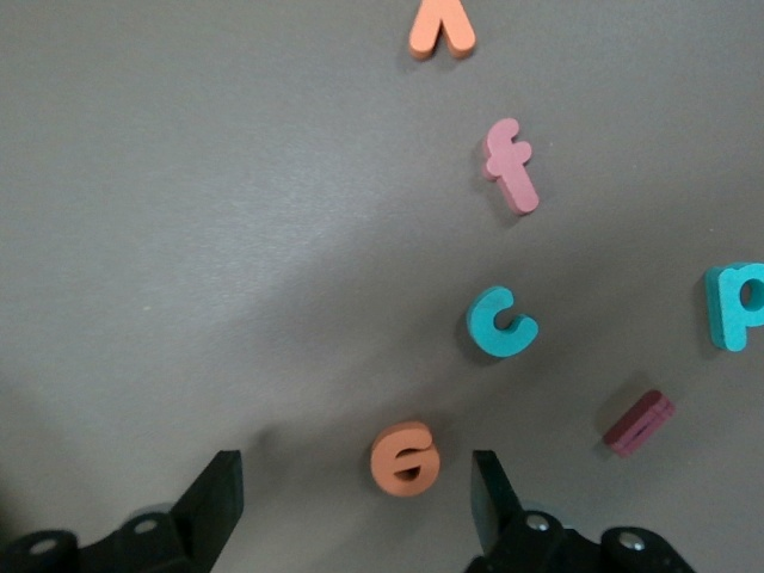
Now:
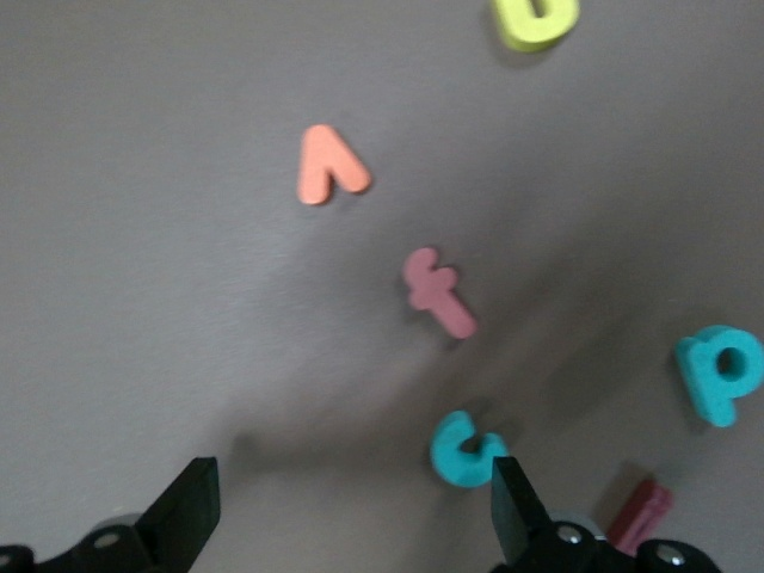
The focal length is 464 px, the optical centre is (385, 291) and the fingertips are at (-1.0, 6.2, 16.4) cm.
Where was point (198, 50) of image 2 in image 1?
out of view
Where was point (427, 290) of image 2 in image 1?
[502, 160]
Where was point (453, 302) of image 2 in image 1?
[523, 176]
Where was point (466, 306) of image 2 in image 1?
[534, 181]
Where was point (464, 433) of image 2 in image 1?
[504, 301]
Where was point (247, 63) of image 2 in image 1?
out of view
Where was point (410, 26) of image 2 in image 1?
out of view
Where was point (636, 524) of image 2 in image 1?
[640, 423]
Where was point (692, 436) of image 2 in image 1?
[704, 360]
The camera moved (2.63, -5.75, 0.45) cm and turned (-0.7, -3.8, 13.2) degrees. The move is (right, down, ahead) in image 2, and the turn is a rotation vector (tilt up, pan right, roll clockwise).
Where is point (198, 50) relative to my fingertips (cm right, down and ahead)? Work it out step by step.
Match in image 1: out of view, so can't triangulate
Depth ≈ 15.4 cm
Right of the camera = (x - centre x) * depth / focal length = (198 - 385) * 15.4 / 464 = -6.2 cm
Down from the camera = (y - centre y) * depth / focal length = (50 - 291) * 15.4 / 464 = -8.0 cm
Offset = (right, down, depth) - fingertips = (-6.2, -8.0, 15.4) - (-1.0, 6.2, 16.4) = (-5.2, -14.2, -1.0) cm
Would closing now pinch that exact spot? no
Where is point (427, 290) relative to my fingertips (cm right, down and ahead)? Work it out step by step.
Match in image 1: (502, 160)
Lens distortion: small
Corrected for the turn = (502, 160) rotated by (0.7, 3.8, -13.2) degrees = (501, 124)
Shift in y = 124 - 290 = -166 px
Pixels from centre = 124 - 291 = -167 px
Depth = (focal length * move down - pixels from centre * move ahead) / shift = (464 * (-5.75) - (-167) * 0.45) / (-166) = (-2668 - (-75.15)) / (-166) = -2592.85 / (-166) = 15.6 cm
Right of the camera = (x - centre x) * depth / focal length = (427 - 385) * 15.6 / 464 = 1.4 cm
Down from the camera = (y - centre y) * depth / focal length = (290 - 291) * 15.6 / 464 = 0.0 cm
Offset = (right, down, depth) - fingertips = (1.4, 0.0, 15.6) - (-1.0, 6.2, 16.4) = (2.4, -6.2, -0.8) cm
Would closing now pinch that exact spot? no
